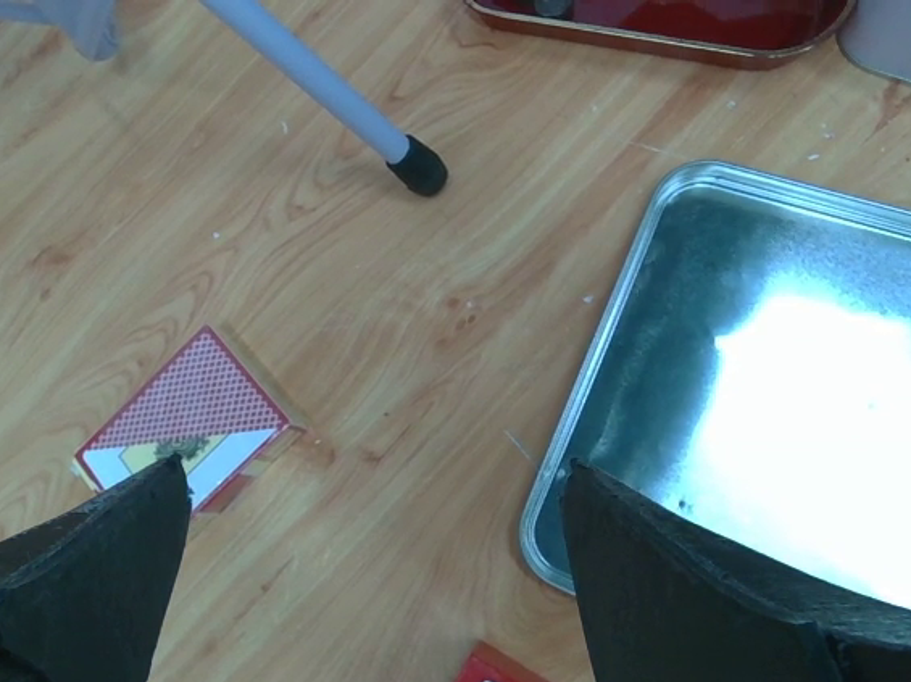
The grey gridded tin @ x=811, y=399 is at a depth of 26.9cm.
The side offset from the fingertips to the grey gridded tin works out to 16.9cm to the right.
